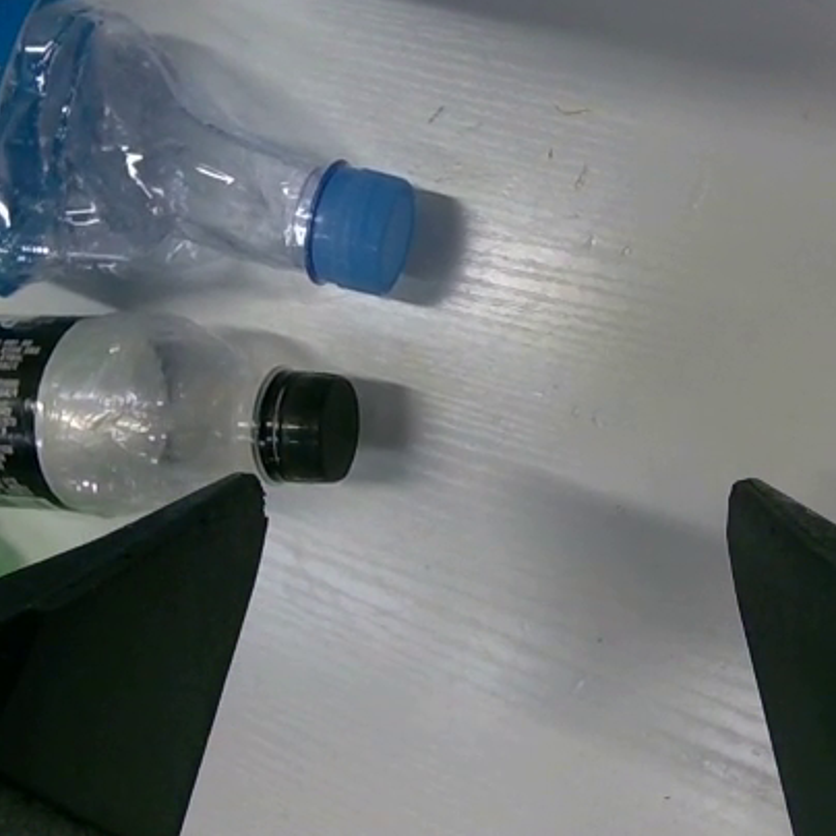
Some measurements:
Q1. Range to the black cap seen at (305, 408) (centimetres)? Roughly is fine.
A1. about 21 centimetres

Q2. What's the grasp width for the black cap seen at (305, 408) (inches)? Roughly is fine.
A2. about 1 inch

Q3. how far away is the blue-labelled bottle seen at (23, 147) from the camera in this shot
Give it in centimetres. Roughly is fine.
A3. about 21 centimetres

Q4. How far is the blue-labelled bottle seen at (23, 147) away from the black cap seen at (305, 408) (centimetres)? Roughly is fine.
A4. about 10 centimetres

